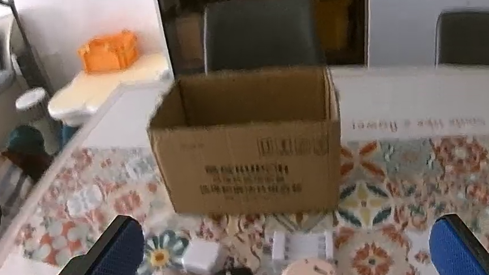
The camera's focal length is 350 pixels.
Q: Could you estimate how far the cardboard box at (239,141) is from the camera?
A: 39.6 cm
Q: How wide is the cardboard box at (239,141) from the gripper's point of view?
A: 22.6 cm
